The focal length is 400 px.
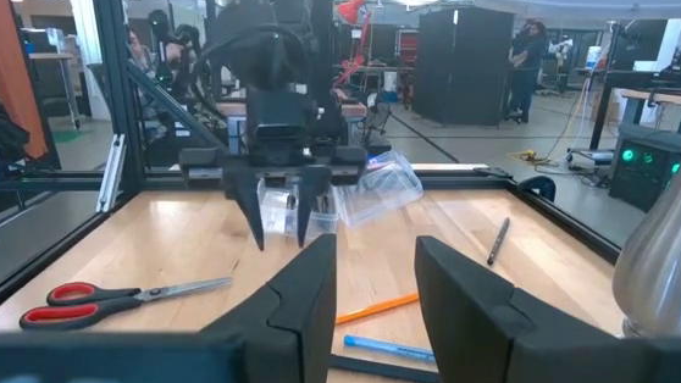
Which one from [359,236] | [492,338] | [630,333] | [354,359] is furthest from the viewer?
[359,236]

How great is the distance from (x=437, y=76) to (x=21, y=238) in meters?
4.77

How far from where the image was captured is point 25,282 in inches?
17.78

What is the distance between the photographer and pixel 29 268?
0.47m

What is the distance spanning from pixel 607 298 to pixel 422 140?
436.7 cm

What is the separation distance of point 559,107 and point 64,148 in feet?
18.86

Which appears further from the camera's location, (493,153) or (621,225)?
(493,153)

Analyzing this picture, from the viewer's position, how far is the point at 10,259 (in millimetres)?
2247

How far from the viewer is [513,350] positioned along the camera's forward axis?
0.06m

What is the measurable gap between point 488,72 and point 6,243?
5178mm

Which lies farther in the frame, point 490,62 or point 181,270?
point 490,62

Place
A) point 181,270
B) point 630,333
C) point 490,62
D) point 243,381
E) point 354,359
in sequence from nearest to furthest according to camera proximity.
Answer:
point 243,381, point 630,333, point 354,359, point 181,270, point 490,62

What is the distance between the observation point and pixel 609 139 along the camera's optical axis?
4.22 meters

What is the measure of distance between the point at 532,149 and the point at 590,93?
882 millimetres

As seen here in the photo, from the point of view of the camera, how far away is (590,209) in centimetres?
305.4

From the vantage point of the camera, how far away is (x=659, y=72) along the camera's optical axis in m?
3.35

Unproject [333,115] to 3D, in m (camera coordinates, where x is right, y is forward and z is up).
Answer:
(-0.011, 0.656, 0.126)

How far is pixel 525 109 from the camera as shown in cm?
507.0

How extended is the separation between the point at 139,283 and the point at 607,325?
19.77 inches

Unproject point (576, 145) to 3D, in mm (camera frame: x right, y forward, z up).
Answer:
(2659, 4408, 515)

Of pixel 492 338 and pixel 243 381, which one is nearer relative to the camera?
pixel 243 381

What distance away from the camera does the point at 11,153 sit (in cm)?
72.5

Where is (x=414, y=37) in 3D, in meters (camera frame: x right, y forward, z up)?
(0.992, 5.294, 2.071)
